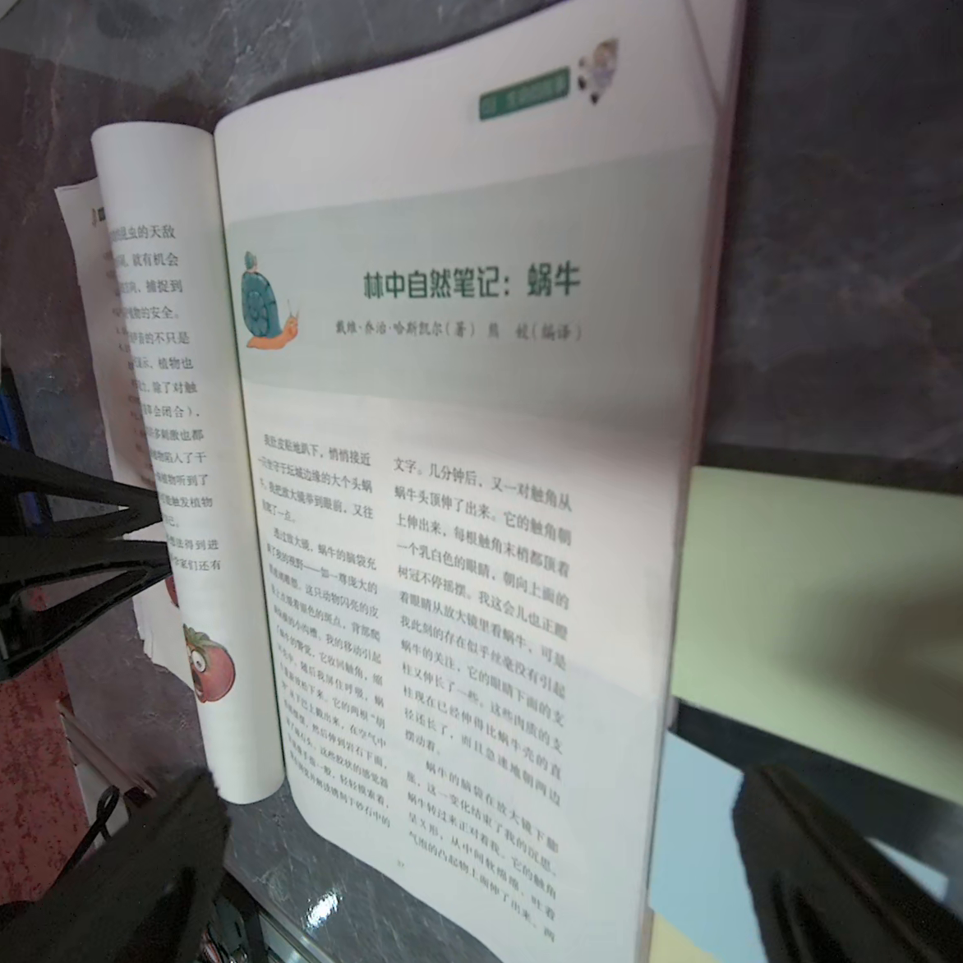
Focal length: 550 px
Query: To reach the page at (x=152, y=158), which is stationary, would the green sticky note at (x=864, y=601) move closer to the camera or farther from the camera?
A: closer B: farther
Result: B
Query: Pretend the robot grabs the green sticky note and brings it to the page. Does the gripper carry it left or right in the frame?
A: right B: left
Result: B
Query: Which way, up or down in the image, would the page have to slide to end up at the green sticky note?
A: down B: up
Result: A
